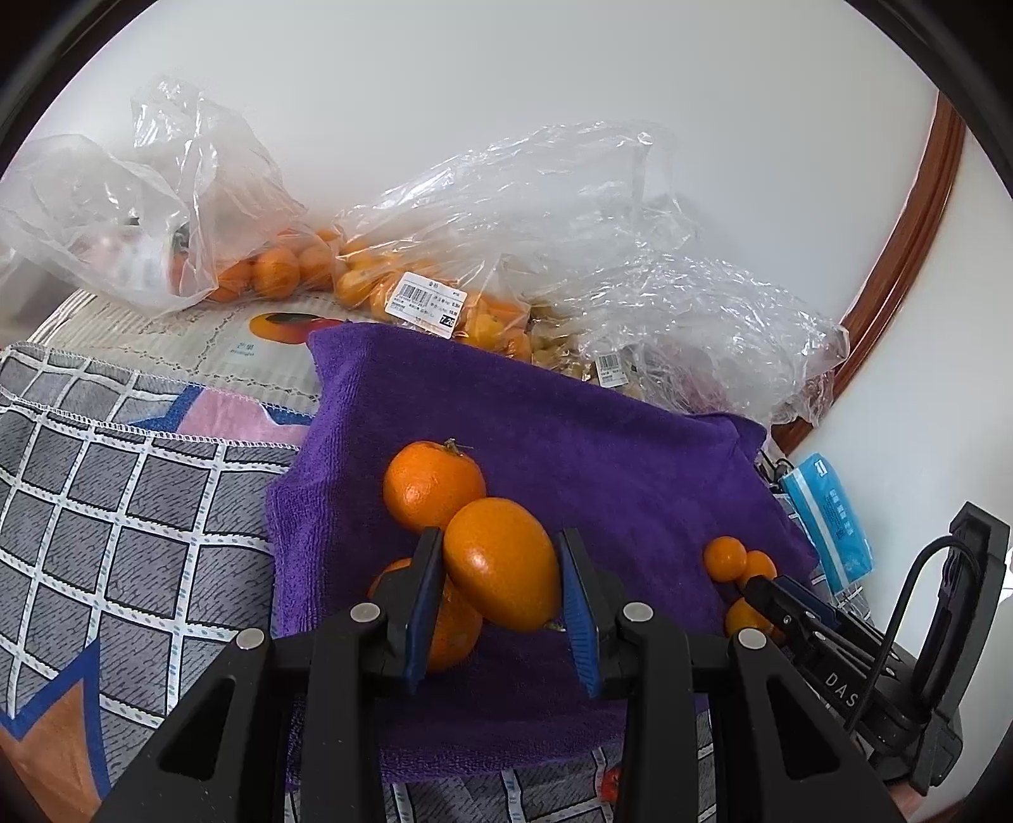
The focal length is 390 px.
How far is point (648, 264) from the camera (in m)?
0.29
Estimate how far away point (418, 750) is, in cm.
7.8
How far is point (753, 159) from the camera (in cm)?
28.2
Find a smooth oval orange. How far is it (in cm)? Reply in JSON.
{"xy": [497, 552], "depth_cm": 9.9}
